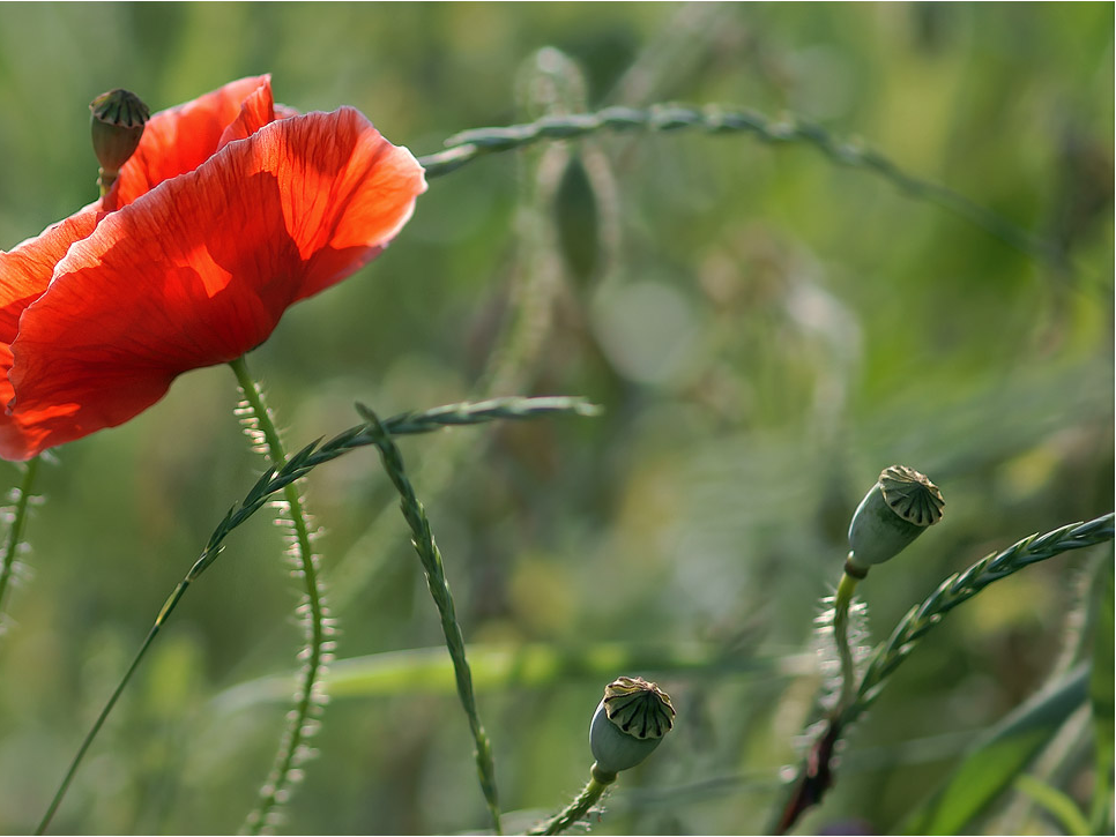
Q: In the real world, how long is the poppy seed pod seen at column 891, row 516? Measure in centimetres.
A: 1.7 cm
